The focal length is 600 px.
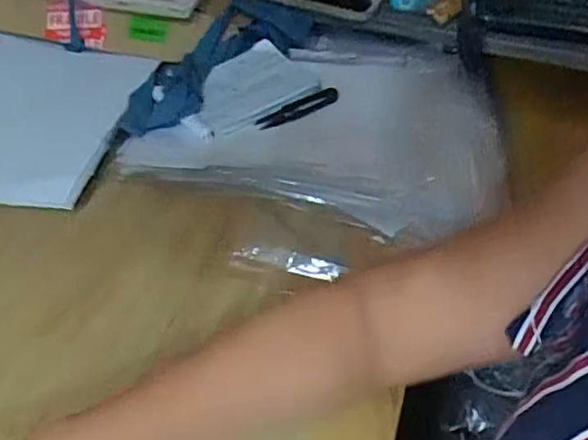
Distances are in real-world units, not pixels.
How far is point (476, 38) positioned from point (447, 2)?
0.202ft

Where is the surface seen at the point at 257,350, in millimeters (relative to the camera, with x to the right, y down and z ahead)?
(-20, 72, 336)

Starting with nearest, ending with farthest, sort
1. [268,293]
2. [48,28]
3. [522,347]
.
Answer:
[522,347]
[268,293]
[48,28]

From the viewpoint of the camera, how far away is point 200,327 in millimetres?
494

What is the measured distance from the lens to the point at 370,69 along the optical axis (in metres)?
0.700

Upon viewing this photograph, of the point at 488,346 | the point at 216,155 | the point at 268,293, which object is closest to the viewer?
the point at 488,346

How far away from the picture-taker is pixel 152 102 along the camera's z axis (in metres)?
0.652

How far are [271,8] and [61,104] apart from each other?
10.95 inches

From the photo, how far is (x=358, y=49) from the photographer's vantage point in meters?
0.718

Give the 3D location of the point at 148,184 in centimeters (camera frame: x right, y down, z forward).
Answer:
(-13.9, -3.4, 58.0)

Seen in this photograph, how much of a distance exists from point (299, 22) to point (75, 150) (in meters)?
0.308

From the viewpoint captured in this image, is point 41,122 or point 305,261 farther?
point 41,122

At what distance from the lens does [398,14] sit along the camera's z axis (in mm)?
732

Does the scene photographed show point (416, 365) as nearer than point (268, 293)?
Yes

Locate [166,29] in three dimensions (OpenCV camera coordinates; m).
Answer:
(-0.151, -0.226, 0.716)

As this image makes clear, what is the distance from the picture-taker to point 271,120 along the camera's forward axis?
0.649 metres

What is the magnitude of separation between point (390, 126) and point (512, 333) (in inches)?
16.86

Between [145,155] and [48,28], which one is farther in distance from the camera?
[48,28]

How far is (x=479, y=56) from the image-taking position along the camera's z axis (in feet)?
2.275

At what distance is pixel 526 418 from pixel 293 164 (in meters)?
0.382

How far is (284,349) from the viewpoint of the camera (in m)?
0.338

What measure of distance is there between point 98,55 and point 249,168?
0.981 ft

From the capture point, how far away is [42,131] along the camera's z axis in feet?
2.322
